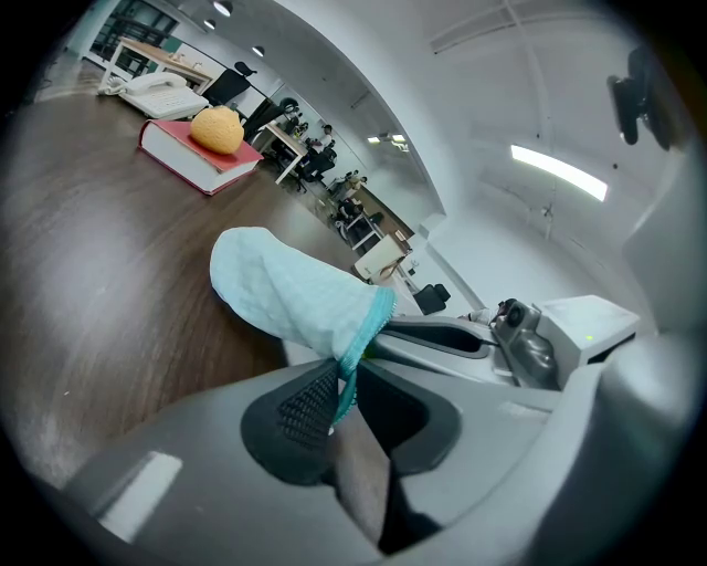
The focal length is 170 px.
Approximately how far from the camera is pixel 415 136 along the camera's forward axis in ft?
6.717

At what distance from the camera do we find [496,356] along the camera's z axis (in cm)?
8.8

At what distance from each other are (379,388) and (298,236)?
1.210ft

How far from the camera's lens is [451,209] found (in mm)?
3006

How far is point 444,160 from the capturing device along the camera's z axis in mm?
2340

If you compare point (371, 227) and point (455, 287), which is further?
point (371, 227)

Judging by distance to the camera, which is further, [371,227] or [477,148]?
[371,227]

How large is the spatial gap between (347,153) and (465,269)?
495.7cm

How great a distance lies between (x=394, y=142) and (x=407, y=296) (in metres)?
5.133

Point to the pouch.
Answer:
(287, 292)

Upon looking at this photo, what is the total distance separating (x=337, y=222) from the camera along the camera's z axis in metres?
4.075

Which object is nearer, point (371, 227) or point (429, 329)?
point (429, 329)

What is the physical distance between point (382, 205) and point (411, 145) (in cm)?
258.5

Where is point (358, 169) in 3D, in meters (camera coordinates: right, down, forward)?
(0.317, -3.753, 5.045)

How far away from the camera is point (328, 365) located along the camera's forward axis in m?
0.098

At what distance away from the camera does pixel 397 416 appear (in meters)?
0.069

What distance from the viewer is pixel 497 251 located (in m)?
2.264

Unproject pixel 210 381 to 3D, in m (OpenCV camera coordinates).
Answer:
(-0.109, 0.081, 0.095)
